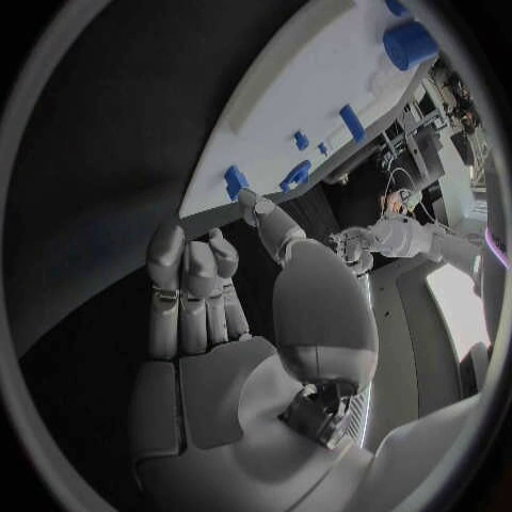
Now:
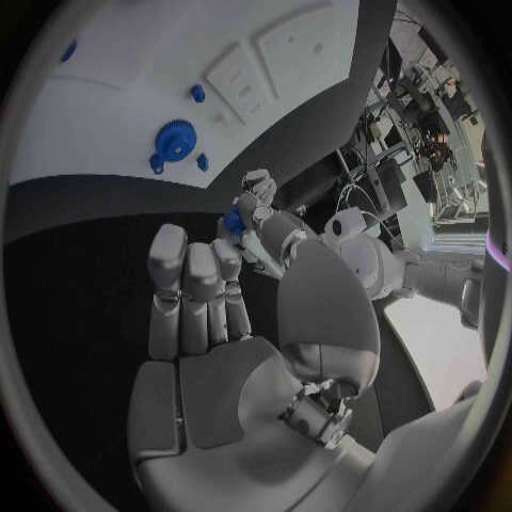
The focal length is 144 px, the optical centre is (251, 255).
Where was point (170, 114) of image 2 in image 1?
[303, 158]
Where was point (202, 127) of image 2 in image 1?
[312, 158]
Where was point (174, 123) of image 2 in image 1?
[303, 162]
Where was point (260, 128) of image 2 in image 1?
[339, 147]
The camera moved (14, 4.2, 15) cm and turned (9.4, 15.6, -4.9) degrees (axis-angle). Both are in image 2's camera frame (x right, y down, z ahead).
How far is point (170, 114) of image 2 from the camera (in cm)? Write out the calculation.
Match in image 1: (303, 158)
Lens distortion: too large to triangulate
Depth ~ 13.0 cm
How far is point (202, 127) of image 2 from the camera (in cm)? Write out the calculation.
Match in image 1: (312, 158)
Lens distortion: too large to triangulate
Depth ~ 17.8 cm
